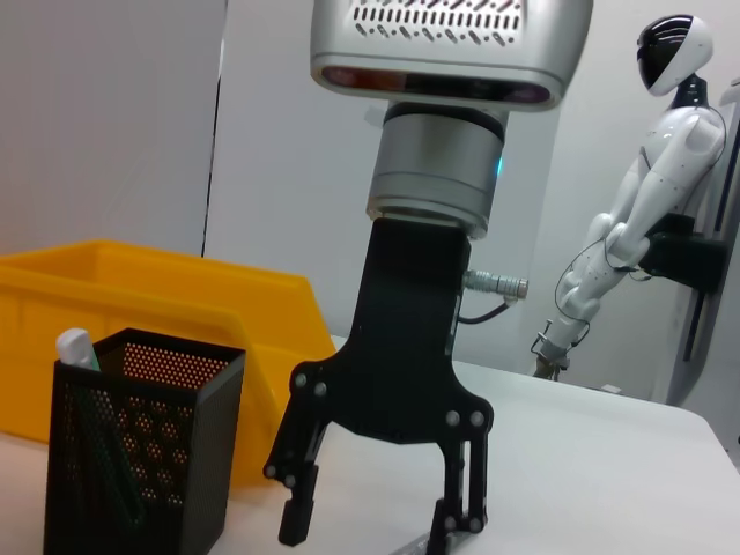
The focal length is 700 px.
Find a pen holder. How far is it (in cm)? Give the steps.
Pixel: (140, 444)
Edge pixels: (50, 439), (232, 450)
Apparent size = sqrt((232 - 50)^2 + (450 - 439)^2) = 182 px
Physical size ≈ 9.3 cm
Distance = focal length * physical size / apparent size = 700 * 9.3 / 182 = 35.8 cm
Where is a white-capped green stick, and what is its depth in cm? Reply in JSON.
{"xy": [80, 348], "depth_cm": 33.7}
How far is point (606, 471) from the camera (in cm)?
56.9
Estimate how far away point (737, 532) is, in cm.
49.9
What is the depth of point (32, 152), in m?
0.570
